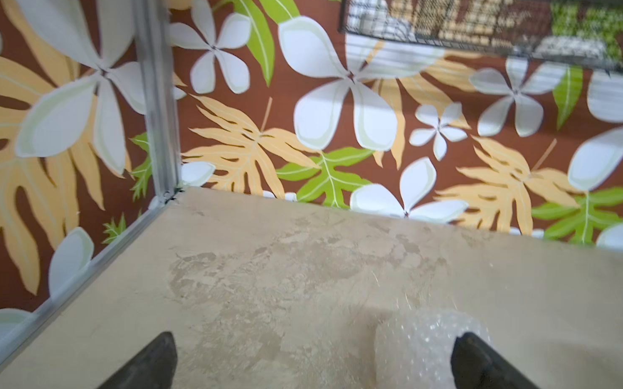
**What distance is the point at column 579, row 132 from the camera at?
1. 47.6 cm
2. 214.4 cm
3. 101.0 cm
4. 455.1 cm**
1

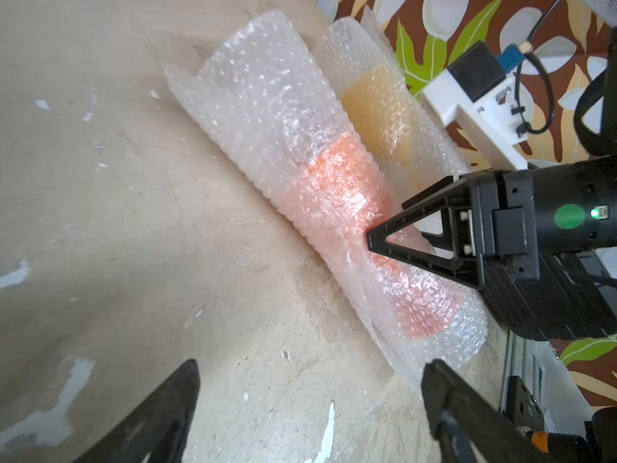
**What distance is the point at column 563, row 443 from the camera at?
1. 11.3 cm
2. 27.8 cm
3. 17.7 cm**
2

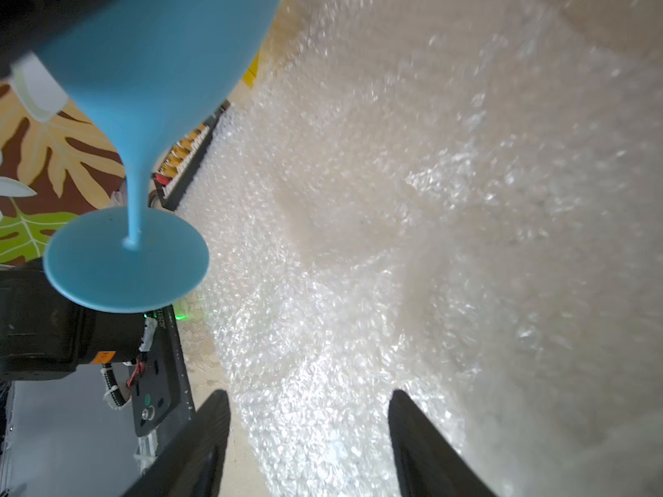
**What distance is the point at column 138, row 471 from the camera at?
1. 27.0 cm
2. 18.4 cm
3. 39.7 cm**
1

